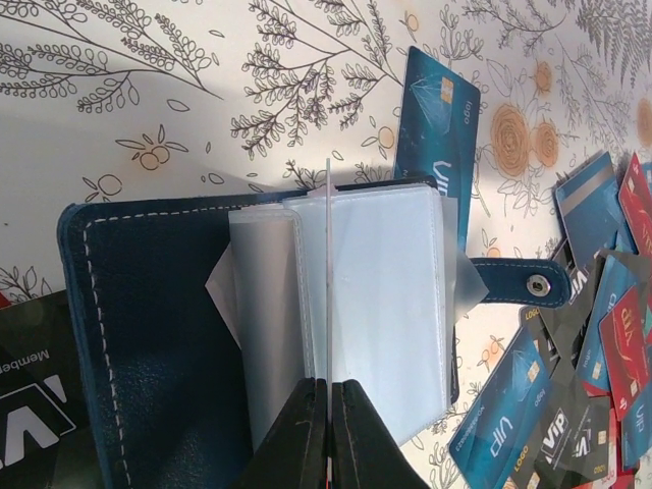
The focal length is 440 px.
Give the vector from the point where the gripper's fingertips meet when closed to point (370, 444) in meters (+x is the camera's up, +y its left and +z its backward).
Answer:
(0.005, -0.005, 0.032)

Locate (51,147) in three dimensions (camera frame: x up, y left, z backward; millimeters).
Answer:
(24, 69, -109)

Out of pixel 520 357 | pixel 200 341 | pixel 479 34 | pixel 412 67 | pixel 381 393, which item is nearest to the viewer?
pixel 200 341

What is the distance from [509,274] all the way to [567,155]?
0.128 m

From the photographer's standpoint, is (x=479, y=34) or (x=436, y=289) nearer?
(x=436, y=289)

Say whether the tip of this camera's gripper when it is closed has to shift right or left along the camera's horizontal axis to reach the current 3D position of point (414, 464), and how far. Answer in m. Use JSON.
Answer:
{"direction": "right", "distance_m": 0.038}

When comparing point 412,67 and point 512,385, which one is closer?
point 412,67

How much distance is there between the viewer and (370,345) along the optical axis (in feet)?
0.492

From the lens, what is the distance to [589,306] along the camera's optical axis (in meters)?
0.290

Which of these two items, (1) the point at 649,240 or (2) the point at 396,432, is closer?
(2) the point at 396,432

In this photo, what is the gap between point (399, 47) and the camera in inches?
7.32

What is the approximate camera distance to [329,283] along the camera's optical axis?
0.446 ft

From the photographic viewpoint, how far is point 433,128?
198 millimetres

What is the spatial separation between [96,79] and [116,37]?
0.045ft

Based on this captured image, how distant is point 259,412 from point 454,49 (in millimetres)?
181

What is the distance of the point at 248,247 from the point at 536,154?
200mm

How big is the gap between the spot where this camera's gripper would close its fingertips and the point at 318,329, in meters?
0.041

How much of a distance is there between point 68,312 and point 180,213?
3.8cm

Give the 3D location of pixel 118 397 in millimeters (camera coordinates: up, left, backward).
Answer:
(-39, 53, -111)

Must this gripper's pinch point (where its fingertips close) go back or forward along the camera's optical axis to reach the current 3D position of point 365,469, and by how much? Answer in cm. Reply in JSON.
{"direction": "back", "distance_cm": 3.8}

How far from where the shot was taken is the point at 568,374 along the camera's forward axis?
0.276 m

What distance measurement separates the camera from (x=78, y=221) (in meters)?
0.104

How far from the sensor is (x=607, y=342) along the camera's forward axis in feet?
1.002

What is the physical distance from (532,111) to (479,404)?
16.5 cm

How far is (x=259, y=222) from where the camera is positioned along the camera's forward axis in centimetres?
12.8

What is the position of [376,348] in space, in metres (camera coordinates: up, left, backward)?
(-0.036, -0.017, -0.151)

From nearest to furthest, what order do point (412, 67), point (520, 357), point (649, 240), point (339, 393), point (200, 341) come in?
1. point (339, 393)
2. point (200, 341)
3. point (412, 67)
4. point (520, 357)
5. point (649, 240)
